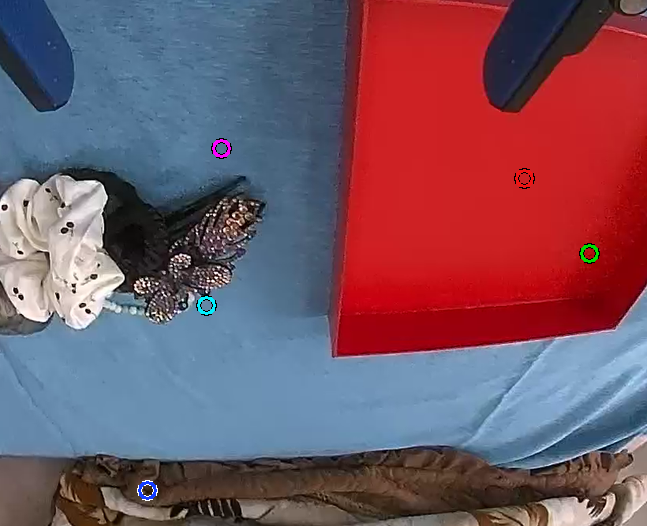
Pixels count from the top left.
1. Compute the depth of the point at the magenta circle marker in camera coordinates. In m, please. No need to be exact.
0.24
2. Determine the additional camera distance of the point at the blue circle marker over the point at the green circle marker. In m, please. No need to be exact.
0.20
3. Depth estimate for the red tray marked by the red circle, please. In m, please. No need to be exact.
0.27
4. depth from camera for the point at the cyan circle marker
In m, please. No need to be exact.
0.33
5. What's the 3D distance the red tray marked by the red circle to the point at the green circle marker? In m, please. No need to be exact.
0.11
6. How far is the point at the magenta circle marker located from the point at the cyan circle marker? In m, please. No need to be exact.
0.13
